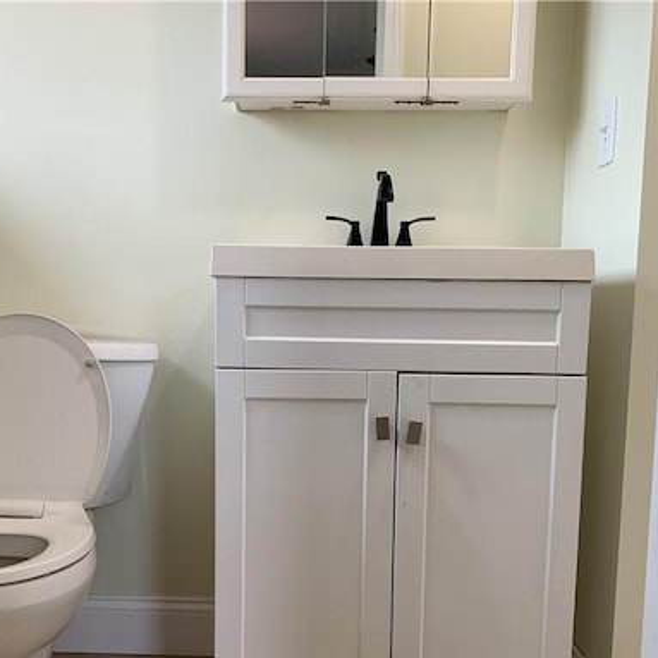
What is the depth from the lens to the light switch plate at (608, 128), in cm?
155.0
